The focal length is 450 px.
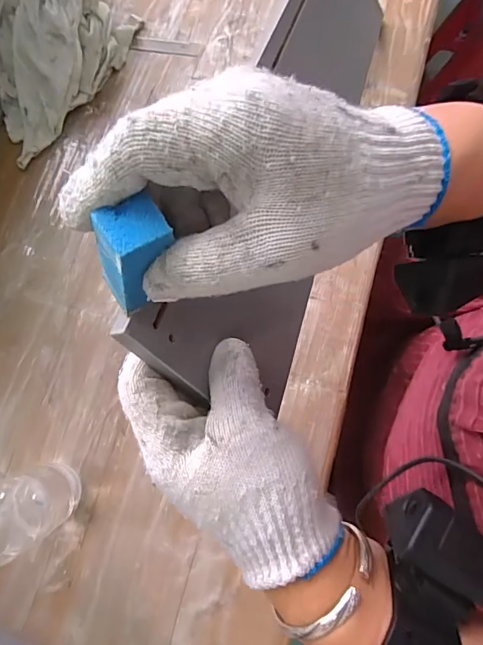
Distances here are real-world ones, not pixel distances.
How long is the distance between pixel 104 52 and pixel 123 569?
54.9 cm

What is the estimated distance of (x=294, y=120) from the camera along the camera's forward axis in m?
0.16

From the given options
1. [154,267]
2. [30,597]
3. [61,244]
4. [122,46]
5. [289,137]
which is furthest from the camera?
[122,46]

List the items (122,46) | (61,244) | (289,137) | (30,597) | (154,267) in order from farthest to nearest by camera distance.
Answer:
1. (122,46)
2. (61,244)
3. (30,597)
4. (154,267)
5. (289,137)

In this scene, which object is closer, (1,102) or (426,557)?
(426,557)

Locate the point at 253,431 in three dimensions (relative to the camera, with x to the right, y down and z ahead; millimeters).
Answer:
(4, 50, 208)

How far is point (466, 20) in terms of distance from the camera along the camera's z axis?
1.23 metres

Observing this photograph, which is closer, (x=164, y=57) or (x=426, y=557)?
(x=426, y=557)

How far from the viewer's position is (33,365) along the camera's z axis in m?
0.44

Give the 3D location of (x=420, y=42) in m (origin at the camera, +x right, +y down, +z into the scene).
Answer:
(0.222, -0.354, 0.585)

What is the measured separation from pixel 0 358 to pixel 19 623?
24.1 cm

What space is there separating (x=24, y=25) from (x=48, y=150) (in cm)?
12.3

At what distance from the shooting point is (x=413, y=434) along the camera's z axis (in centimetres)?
42.8

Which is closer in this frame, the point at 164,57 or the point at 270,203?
the point at 270,203

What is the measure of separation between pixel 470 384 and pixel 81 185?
31.9cm

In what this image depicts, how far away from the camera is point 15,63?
0.47 metres

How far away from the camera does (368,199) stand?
0.17m

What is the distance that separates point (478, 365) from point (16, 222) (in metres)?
0.46

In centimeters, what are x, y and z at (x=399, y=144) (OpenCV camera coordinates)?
(6.0, -6.9, 18.0)

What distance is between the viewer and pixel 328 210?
167mm

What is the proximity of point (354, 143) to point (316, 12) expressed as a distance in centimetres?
49.2

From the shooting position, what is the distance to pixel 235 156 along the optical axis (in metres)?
0.15

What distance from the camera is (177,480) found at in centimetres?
20.7
